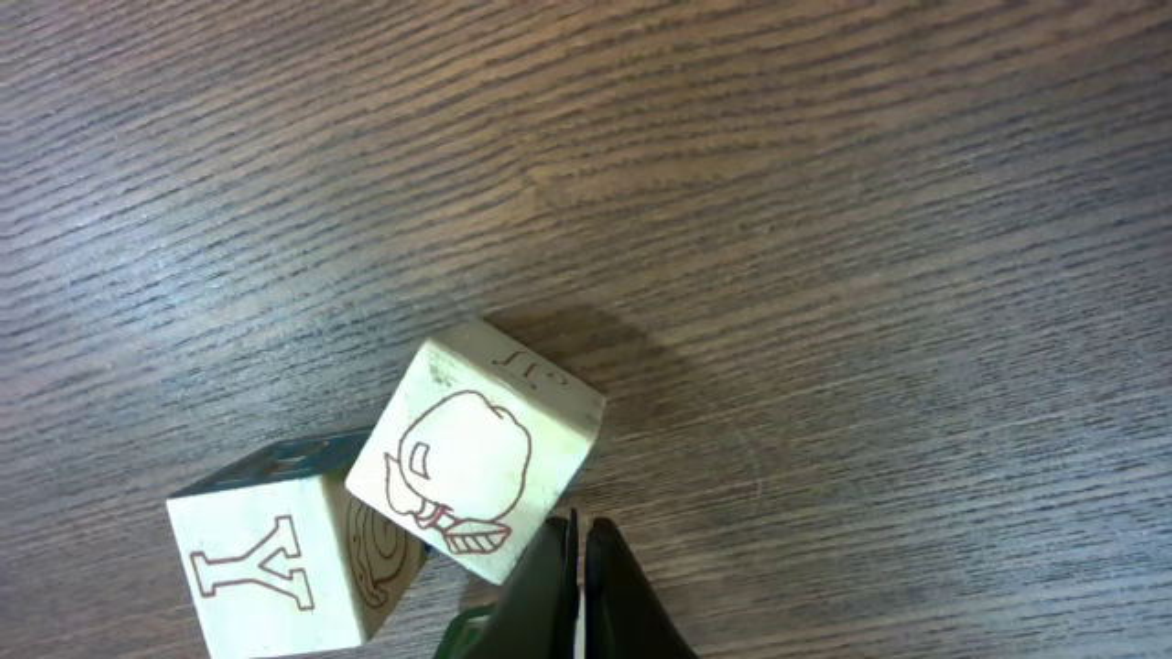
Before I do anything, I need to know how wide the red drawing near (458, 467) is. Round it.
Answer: Around 2 centimeters across.
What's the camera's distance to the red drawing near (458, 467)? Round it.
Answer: Its depth is about 9 centimeters.
